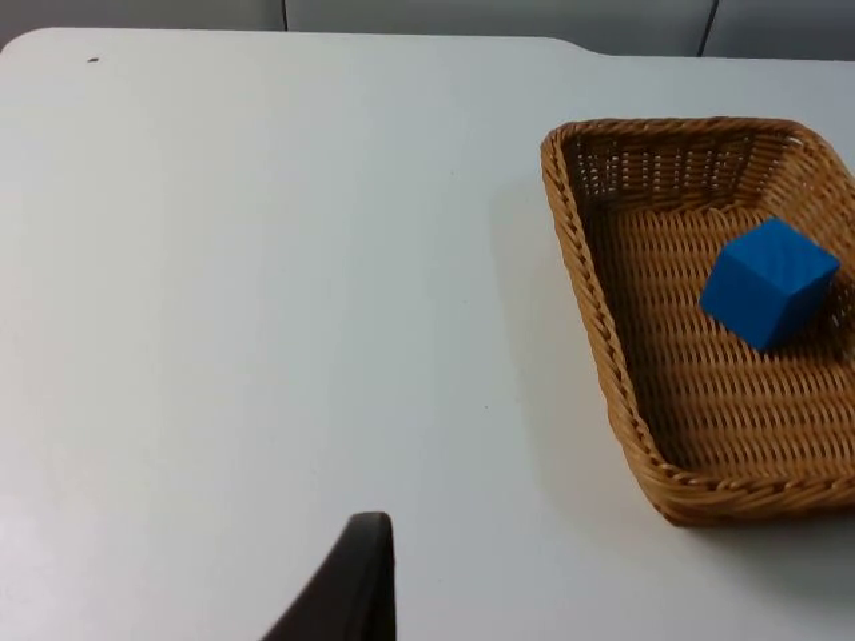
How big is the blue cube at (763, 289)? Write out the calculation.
True size ~ 6.9 cm
Endpoints: (734, 331), (801, 235)
Size in pixels = sqrt((801 - 734)**2 + (331 - 235)**2) = 117 px
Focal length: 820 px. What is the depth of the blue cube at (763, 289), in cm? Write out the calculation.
Depth = focal length * true size / size in pixels = 820 * 6.9 / 117 = 48.4 cm
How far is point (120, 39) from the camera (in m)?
0.748
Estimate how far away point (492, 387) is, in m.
0.497
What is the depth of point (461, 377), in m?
0.502
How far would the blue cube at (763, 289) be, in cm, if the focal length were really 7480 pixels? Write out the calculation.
Depth = focal length * true size / size in pixels = 7480 * 6.9 / 117 = 441.1 cm
